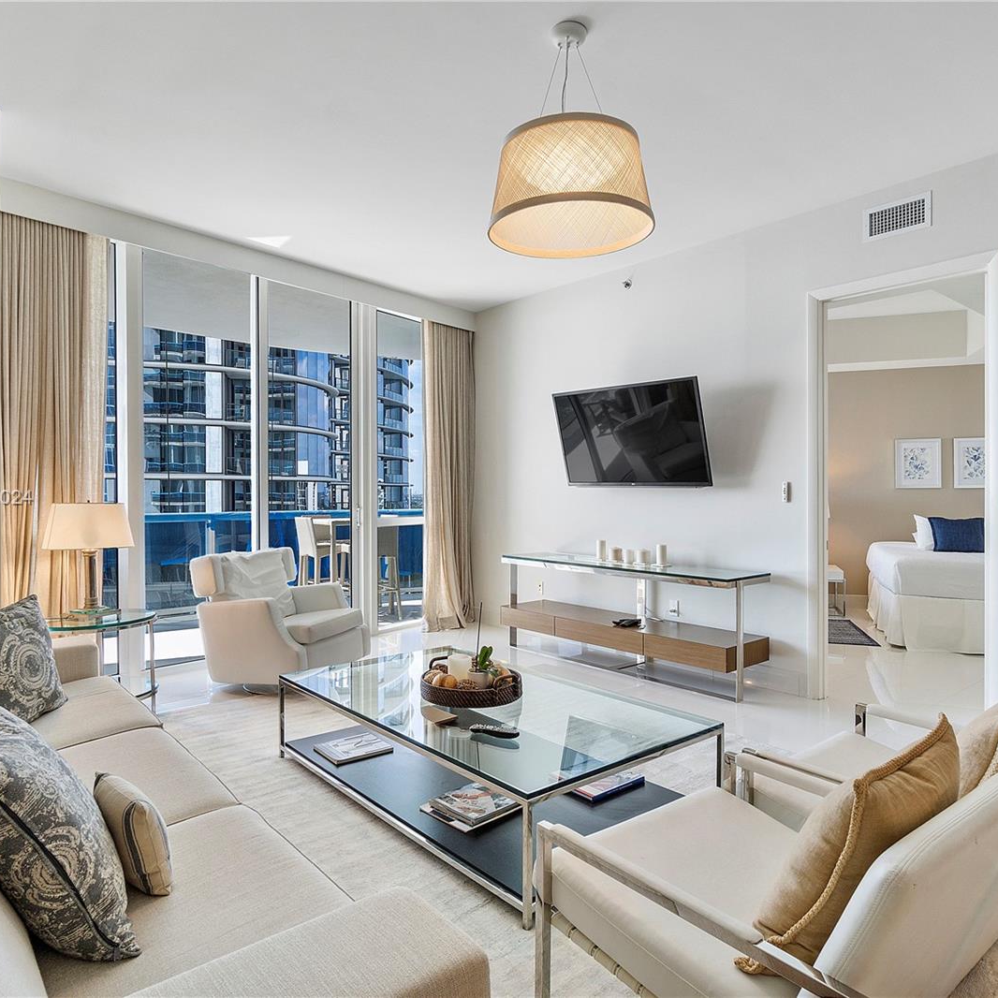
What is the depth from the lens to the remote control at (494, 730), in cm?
245.9
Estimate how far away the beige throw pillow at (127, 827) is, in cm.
141.0
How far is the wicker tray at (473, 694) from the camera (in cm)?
264.3
